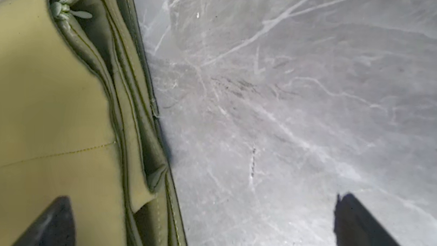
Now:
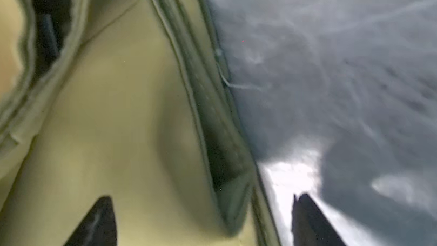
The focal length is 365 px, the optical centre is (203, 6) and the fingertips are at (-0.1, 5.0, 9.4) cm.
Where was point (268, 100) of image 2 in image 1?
[180, 105]
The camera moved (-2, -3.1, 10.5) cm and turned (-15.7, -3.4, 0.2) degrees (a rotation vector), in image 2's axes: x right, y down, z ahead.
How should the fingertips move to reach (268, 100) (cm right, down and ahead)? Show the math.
Match in image 1: (180, 105)
Lens distortion: small
Corrected for the turn = (180, 105) rotated by (15.7, 3.4, -0.2) degrees = (202, 3)
Disparity in y = 3 − 100 = -97 px
Pixels from centre = 3 − 6 = -3 px
Depth = (focal length × move down − pixels from centre × move ahead) ÷ disparity = (365 × (-3.1) − (-3) × 10.5) ÷ (-97) = (-1131.5 − (-31.5)) ÷ (-97) = -1100 ÷ (-97) = 11.3 cm
Right of the camera ≈ 2.0 cm
Down from the camera ≈ 2.7 cm
From the fingertips = (right, down, depth) − fingertips = (2.0, 2.7, 11.3) − (-0.1, 5.0, 9.4) = (2.1, -2.3, 1.9) cm
Would the fingertips close on that exact spot? no
